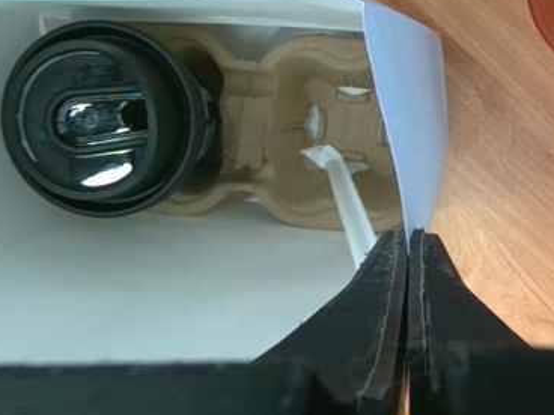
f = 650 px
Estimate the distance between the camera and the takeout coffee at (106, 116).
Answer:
0.306 metres
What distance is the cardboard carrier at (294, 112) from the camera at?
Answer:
0.358 metres
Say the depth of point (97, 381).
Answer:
0.037 metres
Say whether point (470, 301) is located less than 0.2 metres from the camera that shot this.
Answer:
yep
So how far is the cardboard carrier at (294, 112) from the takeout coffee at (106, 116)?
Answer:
0.099 metres
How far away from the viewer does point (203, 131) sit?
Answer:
0.325 metres
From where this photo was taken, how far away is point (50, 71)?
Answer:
0.303 metres
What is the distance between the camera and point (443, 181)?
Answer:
0.395 metres
